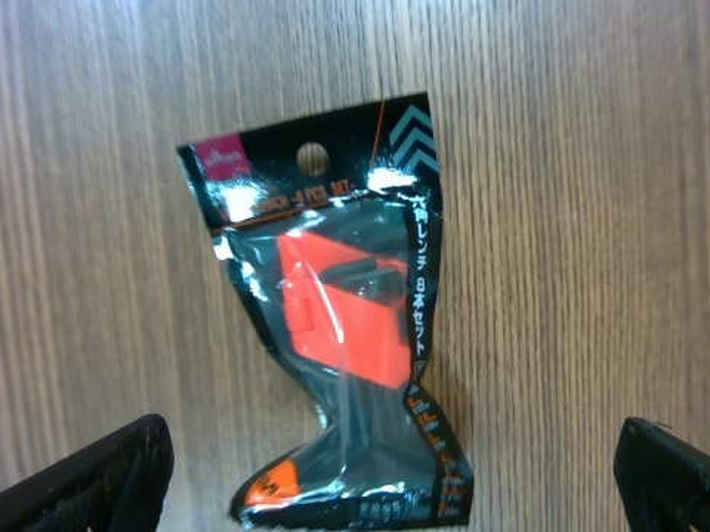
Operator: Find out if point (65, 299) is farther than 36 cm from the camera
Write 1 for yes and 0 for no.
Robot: 0
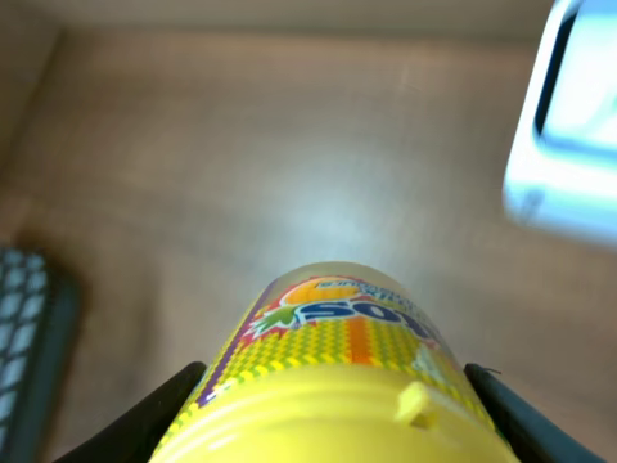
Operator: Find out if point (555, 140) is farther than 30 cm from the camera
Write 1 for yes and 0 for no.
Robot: 0
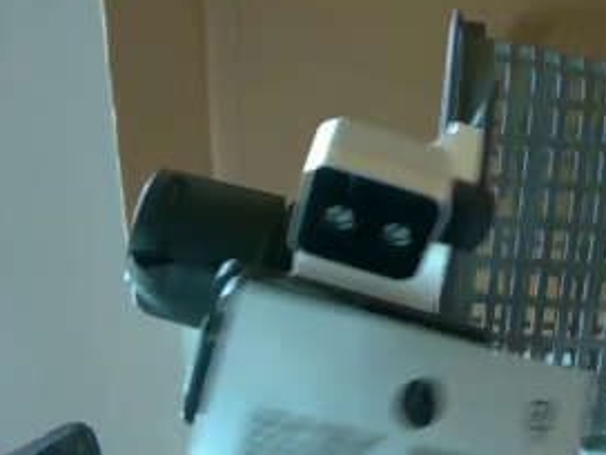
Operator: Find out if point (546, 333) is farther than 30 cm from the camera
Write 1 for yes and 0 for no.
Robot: 1
